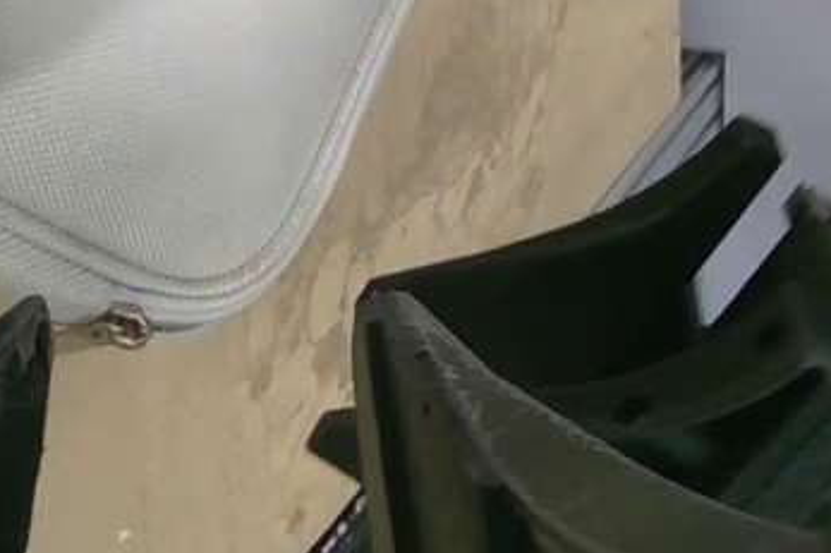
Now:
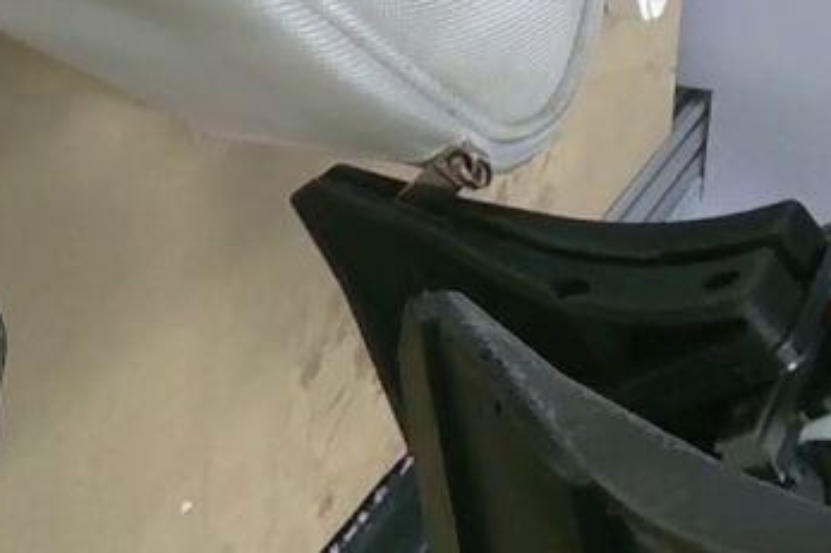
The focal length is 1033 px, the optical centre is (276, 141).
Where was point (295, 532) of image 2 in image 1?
[261, 551]
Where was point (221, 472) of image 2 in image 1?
[162, 497]
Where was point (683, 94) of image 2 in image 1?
[692, 58]
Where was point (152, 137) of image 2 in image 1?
hidden
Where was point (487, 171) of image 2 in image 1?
moved
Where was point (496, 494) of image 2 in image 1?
on the gripper
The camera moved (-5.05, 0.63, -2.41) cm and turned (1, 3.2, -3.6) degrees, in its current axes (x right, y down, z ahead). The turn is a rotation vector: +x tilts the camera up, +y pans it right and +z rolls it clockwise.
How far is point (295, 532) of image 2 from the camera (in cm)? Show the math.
Same point in image 1: (261, 551)
Lens distortion: small
Corrected for the turn = (261, 551) rotated by (-1, -3.2, 3.6) degrees = (176, 570)
Disparity in x = 176 - 295 = -119 px
Pixels from centre = 176 - 276 = -100 px
Depth = (focal length * move right - pixels from centre * move ahead) / disparity = (1033 * (-5.05) - (-100) * (-2.41)) / (-119) = (-5216.65 - 241) / (-119) = -5457.65 / (-119) = 45.9 cm
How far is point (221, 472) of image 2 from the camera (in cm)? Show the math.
Same point in image 1: (162, 497)
Lens distortion: small
Corrected for the turn = (162, 497) rotated by (-1, -3.2, 3.6) degrees = (79, 511)
Disparity in x = 79 - 221 = -142 px
Pixels from centre = 79 - 276 = -197 px
Depth = (focal length * move right - pixels from centre * move ahead) / disparity = (1033 * (-5.05) - (-197) * (-2.41)) / (-142) = (-5216.65 - 474.77) / (-142) = -5691.42 / (-142) = 40.1 cm
